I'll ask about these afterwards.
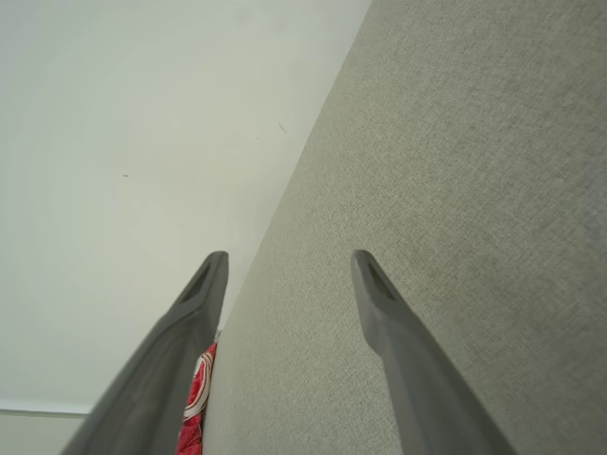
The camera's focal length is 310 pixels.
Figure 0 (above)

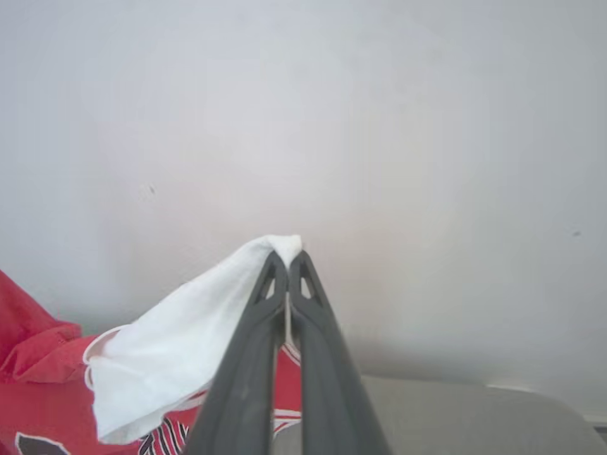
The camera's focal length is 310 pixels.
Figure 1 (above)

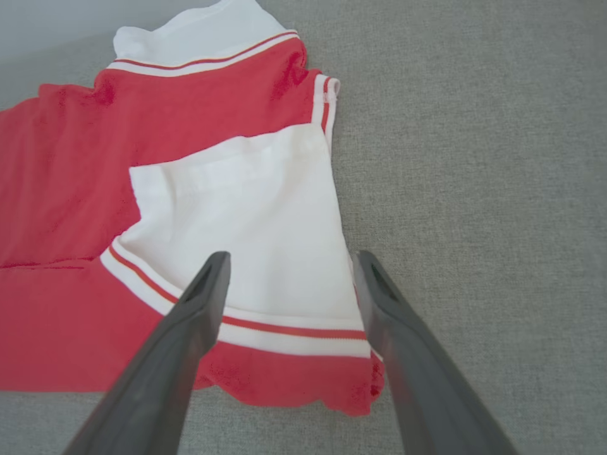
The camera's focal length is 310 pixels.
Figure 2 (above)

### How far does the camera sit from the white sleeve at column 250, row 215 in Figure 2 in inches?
Maybe 6.7 in.

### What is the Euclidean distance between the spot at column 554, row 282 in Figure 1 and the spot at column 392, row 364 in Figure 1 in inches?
Approximately 10.3 in.

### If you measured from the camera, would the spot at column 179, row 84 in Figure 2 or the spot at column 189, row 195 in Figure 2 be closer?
The spot at column 189, row 195 in Figure 2, by the look of it.

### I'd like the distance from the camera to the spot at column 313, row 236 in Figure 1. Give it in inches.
Looks like 16.6 in.

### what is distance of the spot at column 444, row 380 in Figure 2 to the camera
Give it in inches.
It's 2.4 in away.

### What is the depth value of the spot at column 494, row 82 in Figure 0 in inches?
Depth: 5.9 in.

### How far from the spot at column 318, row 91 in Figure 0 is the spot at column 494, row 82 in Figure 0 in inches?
I'd say 16.1 in.

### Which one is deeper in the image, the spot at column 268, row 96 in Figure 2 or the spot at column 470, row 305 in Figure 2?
It's the spot at column 268, row 96 in Figure 2.

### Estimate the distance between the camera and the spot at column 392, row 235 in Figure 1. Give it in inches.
About 15.5 in.

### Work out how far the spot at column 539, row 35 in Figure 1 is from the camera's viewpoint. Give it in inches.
Maybe 11.1 in.

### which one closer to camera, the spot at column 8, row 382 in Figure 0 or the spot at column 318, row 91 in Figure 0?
That's the spot at column 318, row 91 in Figure 0.

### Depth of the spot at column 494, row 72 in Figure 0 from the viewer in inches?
5.9 in from the camera.

